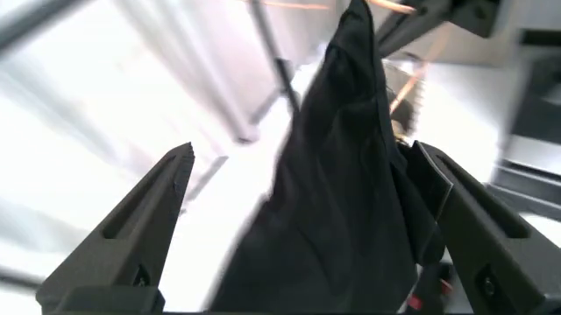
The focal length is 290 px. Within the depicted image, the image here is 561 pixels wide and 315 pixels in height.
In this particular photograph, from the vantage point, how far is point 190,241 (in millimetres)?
1408

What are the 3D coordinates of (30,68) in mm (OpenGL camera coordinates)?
(-796, 291, -901)

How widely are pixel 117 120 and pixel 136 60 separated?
259 millimetres

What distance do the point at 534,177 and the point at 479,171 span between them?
0.610 feet

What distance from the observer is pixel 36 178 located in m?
1.004

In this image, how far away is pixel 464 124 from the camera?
135.4cm

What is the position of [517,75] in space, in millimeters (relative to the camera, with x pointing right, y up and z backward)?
(1210, 425, -1428)

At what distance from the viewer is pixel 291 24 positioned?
5.841 ft

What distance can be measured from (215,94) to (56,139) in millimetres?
681

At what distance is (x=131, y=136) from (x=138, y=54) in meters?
0.347

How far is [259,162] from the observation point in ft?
5.180

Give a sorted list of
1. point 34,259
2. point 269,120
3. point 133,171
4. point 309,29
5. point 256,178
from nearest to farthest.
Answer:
point 34,259 → point 133,171 → point 256,178 → point 269,120 → point 309,29

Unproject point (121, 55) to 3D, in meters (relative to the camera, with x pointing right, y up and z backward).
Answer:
(-0.620, 0.409, -1.109)

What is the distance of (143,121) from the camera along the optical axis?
126.9cm

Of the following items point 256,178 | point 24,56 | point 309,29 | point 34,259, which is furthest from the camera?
point 309,29

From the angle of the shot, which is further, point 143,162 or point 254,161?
point 254,161

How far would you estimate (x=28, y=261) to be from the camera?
3.352 ft

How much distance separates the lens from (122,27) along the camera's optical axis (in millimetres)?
1074

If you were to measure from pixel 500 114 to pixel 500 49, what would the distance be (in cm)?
43.3

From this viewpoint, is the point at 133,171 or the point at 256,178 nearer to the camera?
the point at 133,171

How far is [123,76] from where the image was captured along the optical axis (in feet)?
3.745

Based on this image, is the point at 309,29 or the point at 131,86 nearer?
the point at 131,86

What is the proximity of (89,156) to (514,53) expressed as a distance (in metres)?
2.129
